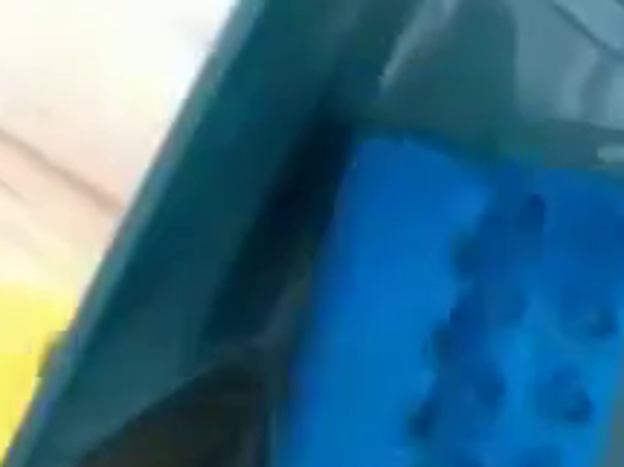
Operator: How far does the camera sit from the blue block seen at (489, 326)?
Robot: 164 millimetres
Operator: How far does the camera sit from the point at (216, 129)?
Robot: 116 millimetres
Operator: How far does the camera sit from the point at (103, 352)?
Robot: 123 millimetres
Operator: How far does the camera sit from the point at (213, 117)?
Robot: 111 millimetres
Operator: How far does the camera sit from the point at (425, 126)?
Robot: 182 millimetres
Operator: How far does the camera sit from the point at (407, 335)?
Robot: 159 millimetres
